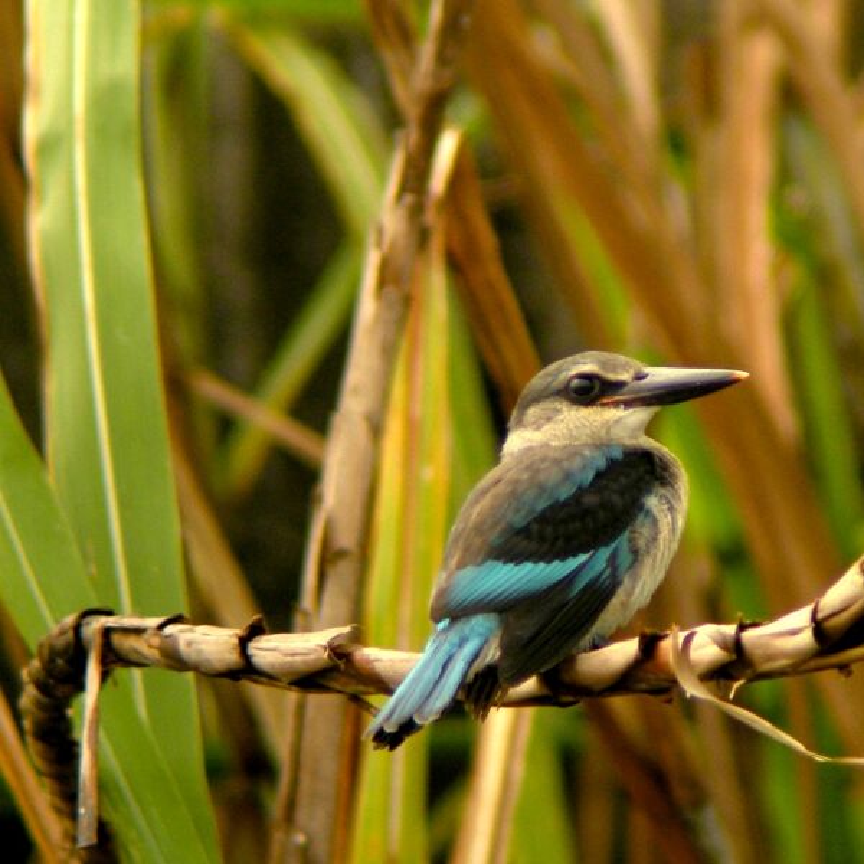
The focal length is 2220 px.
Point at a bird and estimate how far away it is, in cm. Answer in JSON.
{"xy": [552, 536], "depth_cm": 80.0}
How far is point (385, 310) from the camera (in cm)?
79.8
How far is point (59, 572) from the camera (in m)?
0.702
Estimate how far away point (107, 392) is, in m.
0.733
